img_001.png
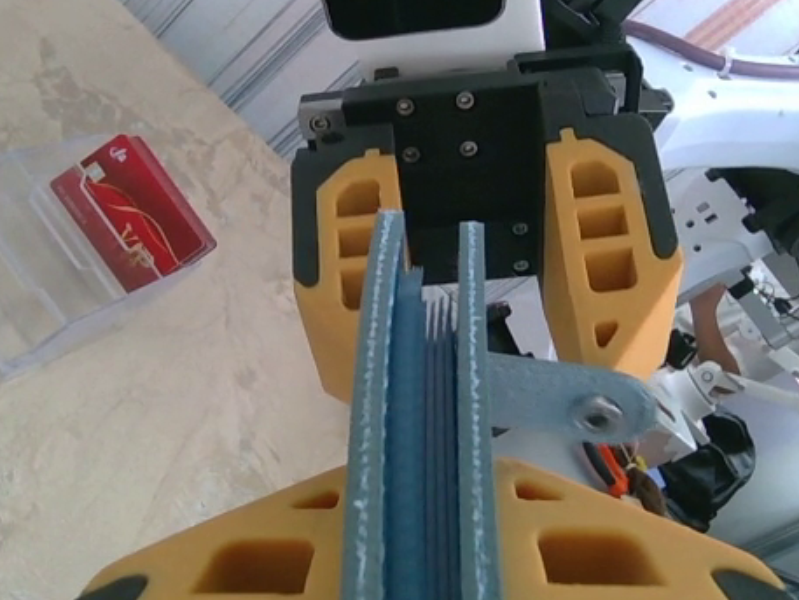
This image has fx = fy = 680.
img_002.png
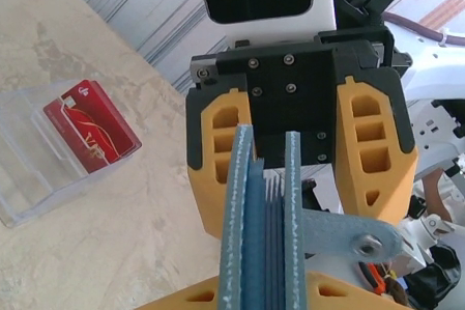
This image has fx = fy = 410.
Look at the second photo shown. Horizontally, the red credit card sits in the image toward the left.
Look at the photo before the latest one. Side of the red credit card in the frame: left.
